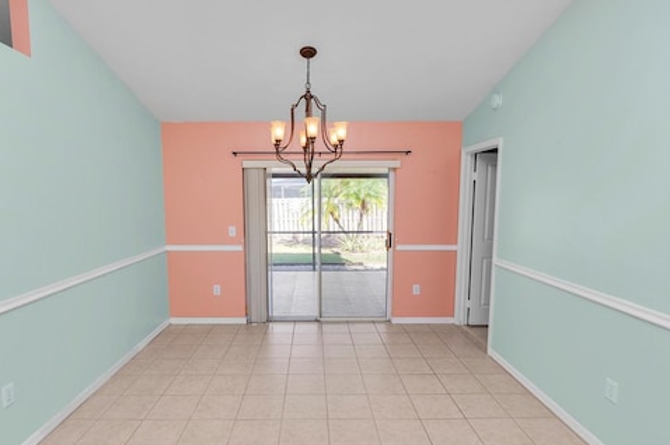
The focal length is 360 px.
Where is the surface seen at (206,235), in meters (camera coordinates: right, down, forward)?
(-1.55, 0.17, 4.24)

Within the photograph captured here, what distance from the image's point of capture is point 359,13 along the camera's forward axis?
2.63 m

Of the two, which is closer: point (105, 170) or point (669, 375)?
point (669, 375)

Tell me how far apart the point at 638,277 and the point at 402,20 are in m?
2.19

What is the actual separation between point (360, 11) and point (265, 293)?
10.1ft

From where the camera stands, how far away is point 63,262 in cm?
233

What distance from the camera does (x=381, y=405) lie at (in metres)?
2.64

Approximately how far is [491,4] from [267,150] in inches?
98.9

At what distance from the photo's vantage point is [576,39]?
8.24 ft

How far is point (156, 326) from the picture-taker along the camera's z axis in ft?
12.6

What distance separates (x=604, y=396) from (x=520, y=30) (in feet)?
8.28

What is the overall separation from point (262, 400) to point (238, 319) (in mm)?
1809

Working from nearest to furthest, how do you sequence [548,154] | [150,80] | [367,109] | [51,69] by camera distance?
[51,69], [548,154], [150,80], [367,109]

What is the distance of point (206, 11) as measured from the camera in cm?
254

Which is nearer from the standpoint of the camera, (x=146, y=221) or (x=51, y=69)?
(x=51, y=69)

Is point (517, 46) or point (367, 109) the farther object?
point (367, 109)

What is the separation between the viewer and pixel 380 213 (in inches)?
224

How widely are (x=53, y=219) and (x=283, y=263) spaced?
6.76 metres

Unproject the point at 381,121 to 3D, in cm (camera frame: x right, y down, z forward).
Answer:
(51, -115, 426)

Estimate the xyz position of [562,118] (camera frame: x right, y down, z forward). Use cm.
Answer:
(155, -71, 264)

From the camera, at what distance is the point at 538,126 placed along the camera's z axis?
9.53 feet

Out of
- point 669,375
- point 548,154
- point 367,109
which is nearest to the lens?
point 669,375

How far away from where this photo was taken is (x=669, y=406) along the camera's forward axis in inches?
71.9
